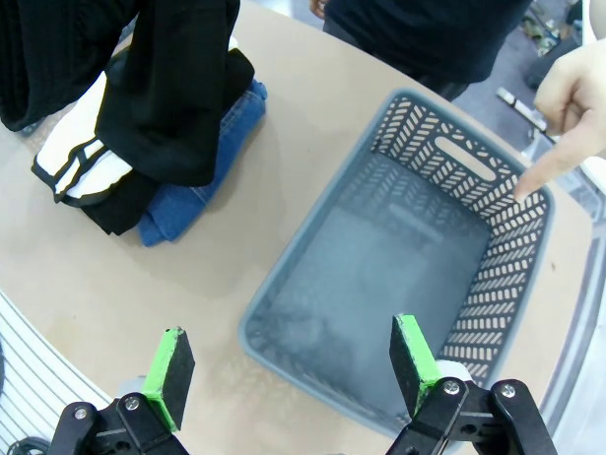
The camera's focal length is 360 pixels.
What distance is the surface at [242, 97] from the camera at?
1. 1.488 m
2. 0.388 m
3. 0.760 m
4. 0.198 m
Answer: 2
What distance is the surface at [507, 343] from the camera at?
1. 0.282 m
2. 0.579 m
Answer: 1
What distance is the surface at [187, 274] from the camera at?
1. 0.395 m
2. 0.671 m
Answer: 1
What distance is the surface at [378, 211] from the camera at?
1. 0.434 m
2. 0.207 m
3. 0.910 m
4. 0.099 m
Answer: 1
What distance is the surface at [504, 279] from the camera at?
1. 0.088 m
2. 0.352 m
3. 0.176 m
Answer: 2
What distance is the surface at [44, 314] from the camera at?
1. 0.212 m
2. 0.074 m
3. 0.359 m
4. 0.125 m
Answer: 3
